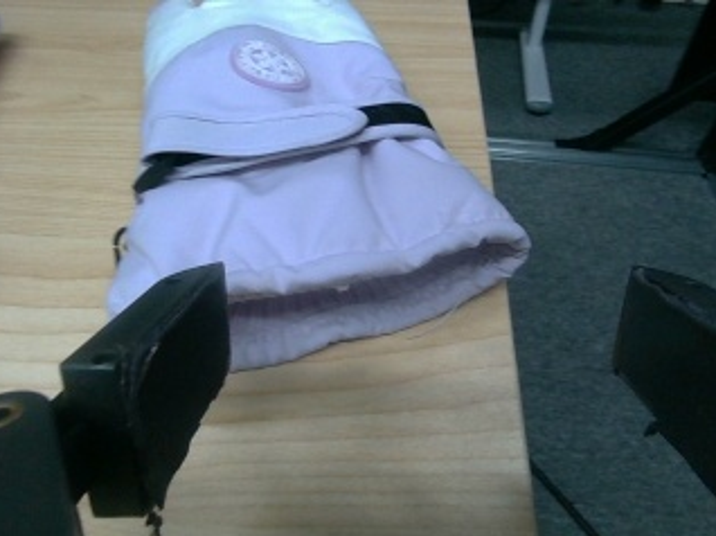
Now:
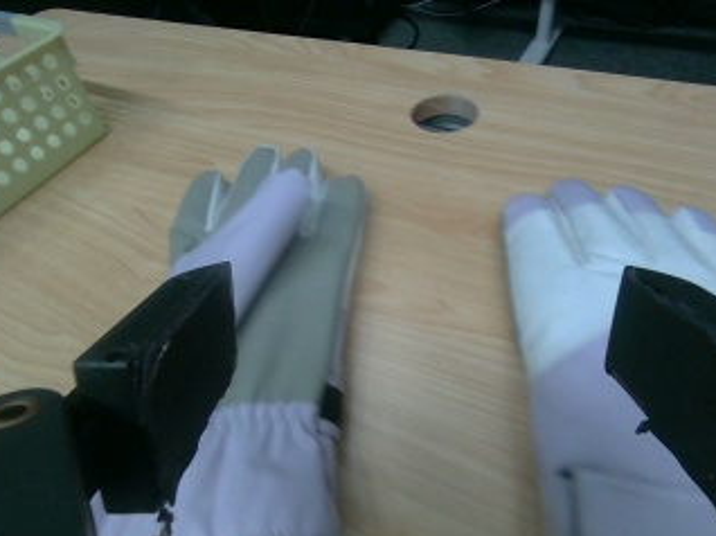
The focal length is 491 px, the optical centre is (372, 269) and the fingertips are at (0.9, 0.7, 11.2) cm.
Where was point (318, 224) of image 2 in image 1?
out of view
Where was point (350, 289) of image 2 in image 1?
out of view
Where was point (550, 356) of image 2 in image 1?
[158, 70]
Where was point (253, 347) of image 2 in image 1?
out of view
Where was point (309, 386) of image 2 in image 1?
out of view
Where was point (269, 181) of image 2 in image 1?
out of view
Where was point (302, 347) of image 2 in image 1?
out of view
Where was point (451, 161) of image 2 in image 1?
[113, 7]
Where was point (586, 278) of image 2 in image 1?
[199, 10]
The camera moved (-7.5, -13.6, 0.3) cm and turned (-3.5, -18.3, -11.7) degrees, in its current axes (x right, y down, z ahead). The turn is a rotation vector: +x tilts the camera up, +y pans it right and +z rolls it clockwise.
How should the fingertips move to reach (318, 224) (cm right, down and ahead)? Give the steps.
Match in image 1: out of view, so can't triangulate
Depth by eye: about 27.4 cm
Right of the camera = (x - centre x) * depth / focal length = (318 - 372) * 27.4 / 491 = -3.0 cm
Down from the camera = (y - centre y) * depth / focal length = (224 - 269) * 27.4 / 491 = -2.5 cm
Offset = (right, down, depth) - fingertips = (-3.0, -2.5, 27.4) - (0.9, 0.7, 11.2) = (-3.9, -3.2, 16.2) cm
Is that point where the fingertips would close? no
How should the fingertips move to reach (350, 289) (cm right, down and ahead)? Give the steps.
Match in image 1: out of view, so can't triangulate
Depth by eye: about 25.0 cm
Right of the camera = (x - centre x) * depth / focal length = (350 - 372) * 25.0 / 491 = -1.1 cm
Down from the camera = (y - centre y) * depth / focal length = (289 - 269) * 25.0 / 491 = 1.0 cm
Offset = (right, down, depth) - fingertips = (-1.1, 1.0, 25.0) - (0.9, 0.7, 11.2) = (-2.0, 0.3, 13.8) cm
Is that point where the fingertips would close? no
